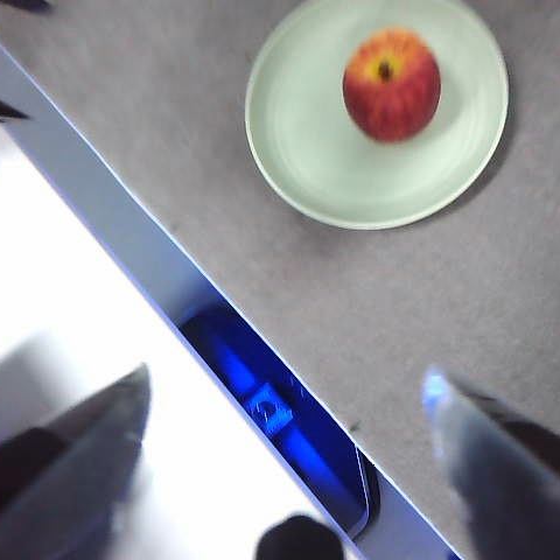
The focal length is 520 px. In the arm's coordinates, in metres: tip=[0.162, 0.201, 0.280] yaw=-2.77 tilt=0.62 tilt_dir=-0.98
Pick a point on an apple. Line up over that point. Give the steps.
Apple: pixel (392, 75)
Spot straight below the gripper: (341, 395)
Error right in the picture ≈ 0.040 m
Error up in the picture ≈ 0.213 m
Picture right, in the arm's axes = (cos(yaw), sin(yaw)) = (cos(-2.77), sin(-2.77)) = (-0.932, -0.363)
Picture up, in the arm's axes = (-sin(yaw), cos(yaw)) = (0.363, -0.932)
Move = error right × picture right + error up × picture up = 0.040 × (-0.932, -0.363) + 0.213 × (0.363, -0.932) = (0.040, -0.213) m
New position = tip + move = (0.162, 0.201) + (0.040, -0.213) = (0.202, -0.012) m
Length of the move = √(0.040² + (-0.213)²) = 0.217 m
Lined up to begin with (within 0.02 m)? 0.217 ≥ 0.02, so no
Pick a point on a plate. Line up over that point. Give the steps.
Plate: pixel (345, 180)
Spot straight below the gripper: (341, 395)
Error right in the picture ≈ 0.005 m
Error up in the picture ≈ 0.170 m
Picture right, in the arm's axes = (cos(yaw), sin(yaw)) = (cos(-2.77), sin(-2.77)) = (-0.932, -0.363)
Picture up, in the arm's axes = (-sin(yaw), cos(yaw)) = (0.363, -0.932)
Move = error right × picture right + error up × picture up = 0.005 × (-0.932, -0.363) + 0.170 × (0.363, -0.932) = (0.057, -0.160) m
New position = tip + move = (0.162, 0.201) + (0.057, -0.160) = (0.219, 0.041) m
Length of the move = √(0.057² + (-0.160)²) = 0.170 m
Lined up to begin with (within 0.02 m)? 0.170 ≥ 0.02, so no
